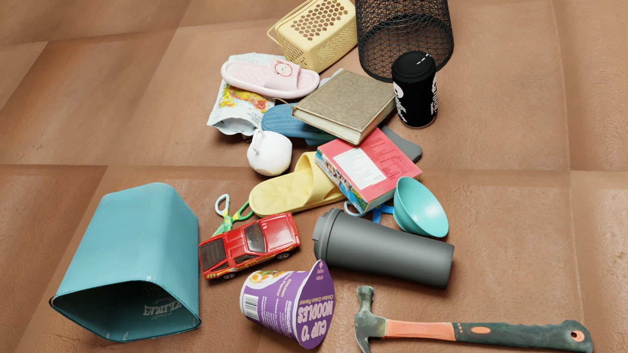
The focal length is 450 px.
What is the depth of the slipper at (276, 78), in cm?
100.5
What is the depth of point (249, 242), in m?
0.81
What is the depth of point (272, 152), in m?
0.87
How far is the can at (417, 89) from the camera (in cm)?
87.5
